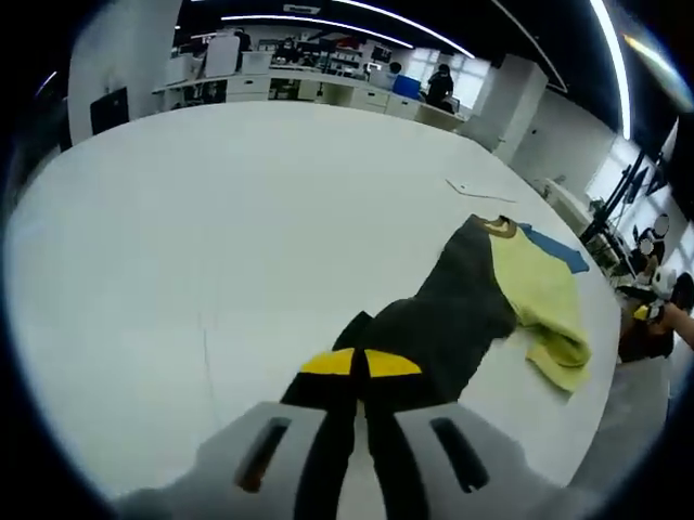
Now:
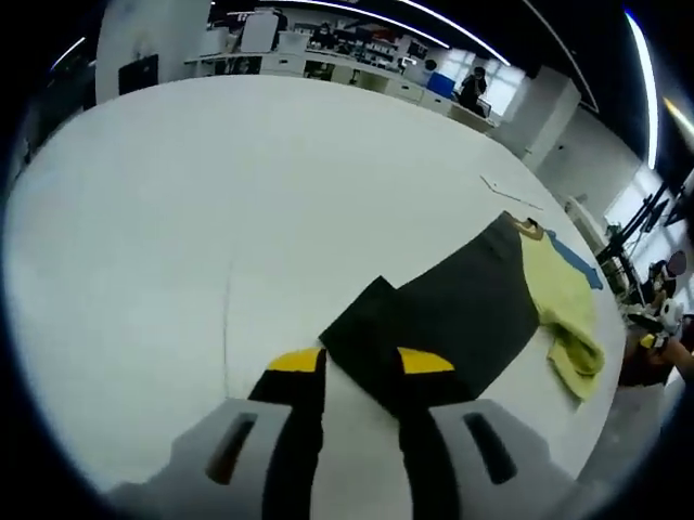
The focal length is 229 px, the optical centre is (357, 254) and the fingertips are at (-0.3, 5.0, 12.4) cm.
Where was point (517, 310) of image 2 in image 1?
[490, 315]
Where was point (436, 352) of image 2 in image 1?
[403, 354]
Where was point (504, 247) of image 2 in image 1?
[473, 252]
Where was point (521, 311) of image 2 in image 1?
[493, 316]
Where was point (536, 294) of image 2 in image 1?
[510, 294]
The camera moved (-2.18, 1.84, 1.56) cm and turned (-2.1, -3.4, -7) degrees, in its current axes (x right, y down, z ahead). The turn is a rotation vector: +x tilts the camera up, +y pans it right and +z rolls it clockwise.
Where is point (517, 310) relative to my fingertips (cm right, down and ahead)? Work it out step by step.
Match in image 1: (490, 315)
Lens distortion: too large to triangulate
Depth ≈ 21.0 cm
Right of the camera ≈ 18.5 cm
Down from the camera ≈ 6.4 cm
Offset = (right, down, depth) - fingertips = (18.5, 6.4, 21.0) - (-0.3, 5.0, 12.4) = (18.8, 1.4, 8.6) cm
Between the fingers? no
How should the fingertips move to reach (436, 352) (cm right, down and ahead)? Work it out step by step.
Match in image 1: (403, 354)
Lens distortion: too large to triangulate
Depth ≈ 15.8 cm
Right of the camera ≈ 6.1 cm
Down from the camera ≈ 7.6 cm
Offset = (right, down, depth) - fingertips = (6.1, 7.6, 15.8) - (-0.3, 5.0, 12.4) = (6.4, 2.6, 3.4) cm
Between the fingers? no
